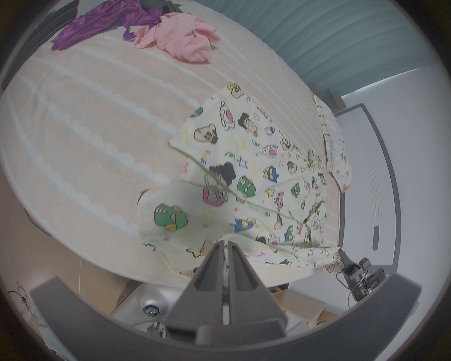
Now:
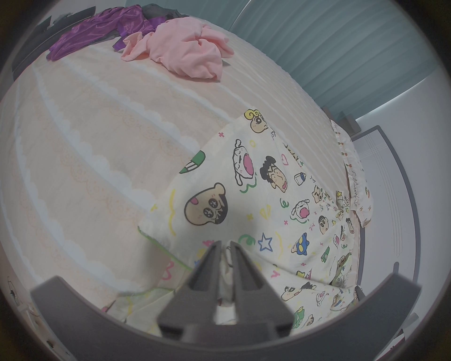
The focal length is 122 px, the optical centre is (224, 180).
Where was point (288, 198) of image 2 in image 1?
[259, 140]
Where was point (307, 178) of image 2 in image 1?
[275, 131]
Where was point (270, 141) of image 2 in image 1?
[245, 104]
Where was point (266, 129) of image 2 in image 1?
[242, 95]
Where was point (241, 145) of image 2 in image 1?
[224, 104]
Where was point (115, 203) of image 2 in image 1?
[154, 131]
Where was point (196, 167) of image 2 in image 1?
[199, 115]
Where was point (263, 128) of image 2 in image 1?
[239, 95]
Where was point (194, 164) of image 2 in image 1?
[197, 113]
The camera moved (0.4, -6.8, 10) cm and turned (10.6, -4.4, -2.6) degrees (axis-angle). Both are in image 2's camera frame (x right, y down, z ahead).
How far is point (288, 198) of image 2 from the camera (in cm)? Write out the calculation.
Match in image 1: (259, 140)
Lens distortion: too large to triangulate
Estimated depth ≈ 18.3 cm
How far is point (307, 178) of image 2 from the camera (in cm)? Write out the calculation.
Match in image 1: (275, 131)
Lens distortion: too large to triangulate
Estimated depth ≈ 22.4 cm
